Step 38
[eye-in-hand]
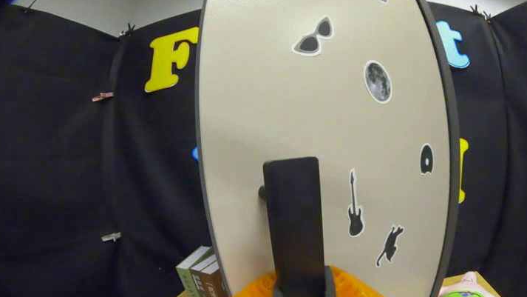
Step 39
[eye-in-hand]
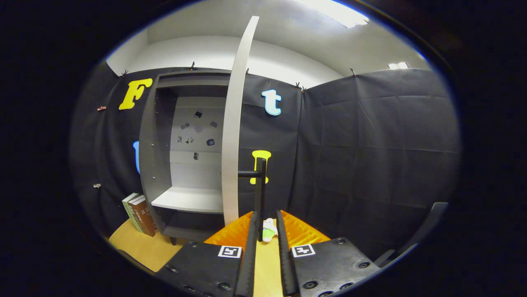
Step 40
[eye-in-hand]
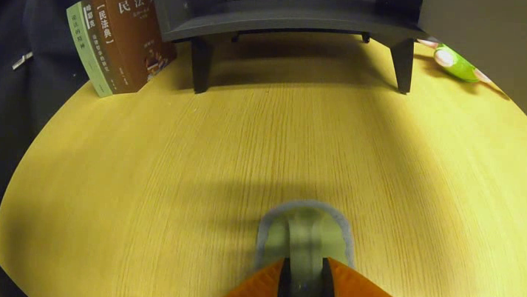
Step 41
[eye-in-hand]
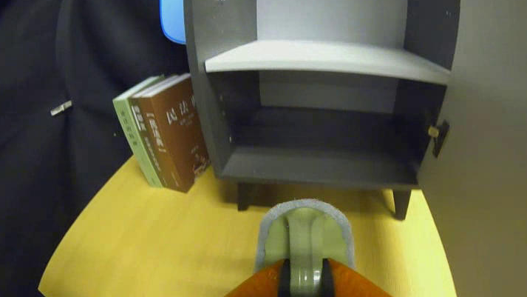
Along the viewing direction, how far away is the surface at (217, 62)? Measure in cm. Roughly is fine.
30
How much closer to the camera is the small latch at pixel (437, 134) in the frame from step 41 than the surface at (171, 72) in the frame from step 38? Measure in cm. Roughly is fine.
53
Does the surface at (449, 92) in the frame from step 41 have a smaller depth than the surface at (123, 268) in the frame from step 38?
yes
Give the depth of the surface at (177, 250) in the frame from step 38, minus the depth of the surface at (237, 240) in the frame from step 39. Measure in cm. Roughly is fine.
71
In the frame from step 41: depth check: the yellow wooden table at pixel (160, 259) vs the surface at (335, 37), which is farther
surface at (335, 37)
